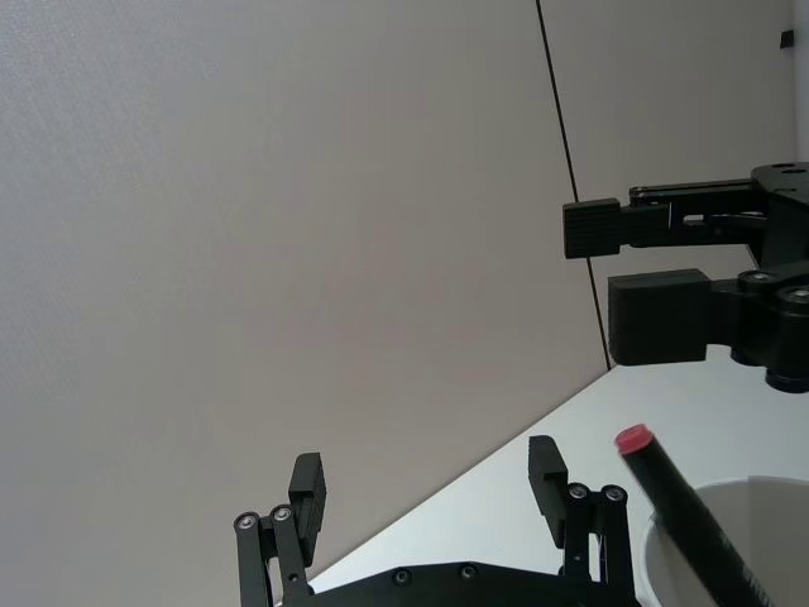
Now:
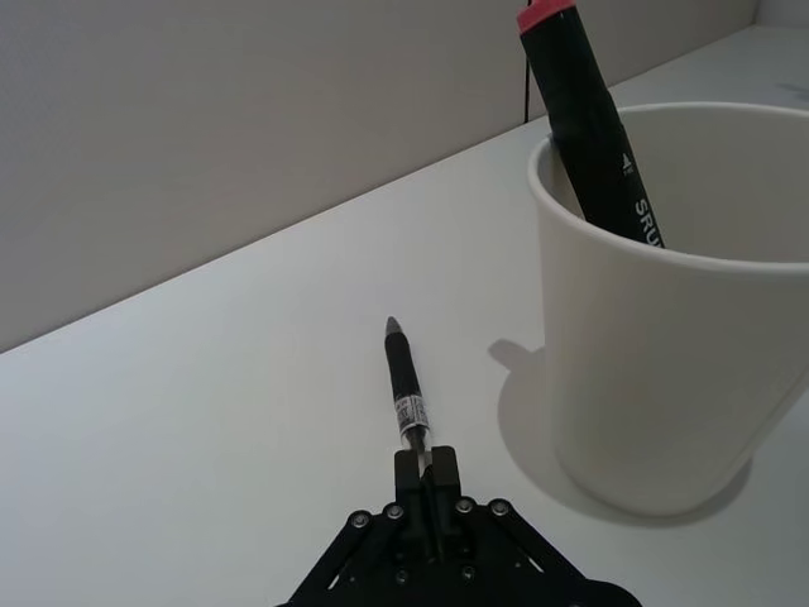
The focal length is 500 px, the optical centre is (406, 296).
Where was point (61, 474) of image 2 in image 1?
out of view
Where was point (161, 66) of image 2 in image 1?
[318, 408]
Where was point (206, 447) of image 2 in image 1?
out of view
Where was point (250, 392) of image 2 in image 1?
out of view
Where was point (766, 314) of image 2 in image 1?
out of view
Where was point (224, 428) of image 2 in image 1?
out of view
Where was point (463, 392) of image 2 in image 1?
out of view
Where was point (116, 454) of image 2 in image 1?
out of view
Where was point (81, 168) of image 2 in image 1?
[260, 496]
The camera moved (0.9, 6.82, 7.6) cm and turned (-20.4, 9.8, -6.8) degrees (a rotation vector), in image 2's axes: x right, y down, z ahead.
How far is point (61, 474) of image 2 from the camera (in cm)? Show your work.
In image 1: out of view, so can't triangulate
Estimated depth ≈ 22.0 cm
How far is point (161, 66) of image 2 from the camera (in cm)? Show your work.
In image 1: (318, 408)
Lens distortion: small
Corrected for the turn = (318, 408) rotated by (20.4, -9.8, 6.8) degrees = (225, 212)
Shift in y = 212 - 66 = 146 px
Pixels from centre = 212 - 296 = -84 px
Depth = (focal length × move down - pixels from centre × move ahead) / shift = (500 × 6.82 - (-84) × 7.6) / 146 = (3410 - (-638.4)) / 146 = 4048.4 / 146 = 27.7 cm
